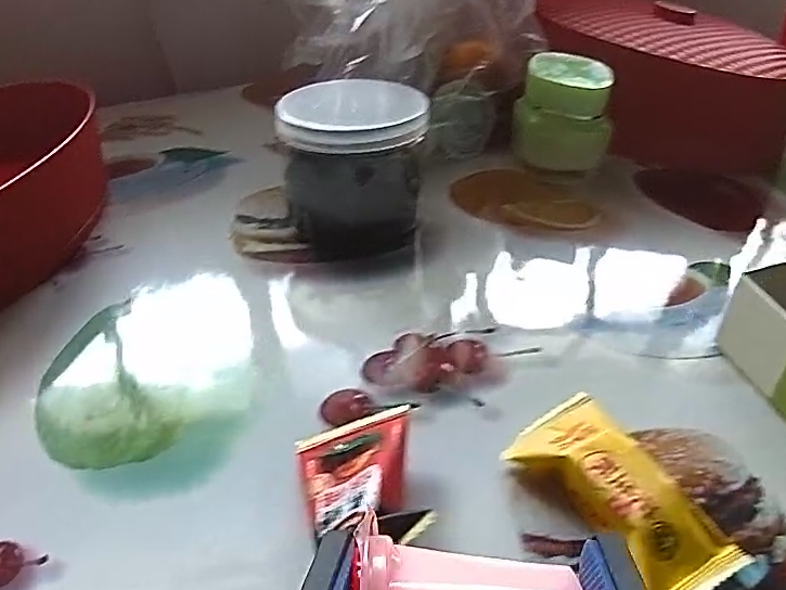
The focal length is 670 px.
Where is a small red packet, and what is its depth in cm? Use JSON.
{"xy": [352, 469], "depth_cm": 19.4}
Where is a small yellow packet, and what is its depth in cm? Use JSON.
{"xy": [611, 478], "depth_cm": 19.2}
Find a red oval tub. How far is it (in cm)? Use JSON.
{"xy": [27, 194], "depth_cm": 24.0}
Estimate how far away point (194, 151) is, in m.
0.371
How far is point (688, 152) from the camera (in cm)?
39.2
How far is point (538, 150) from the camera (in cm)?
35.8
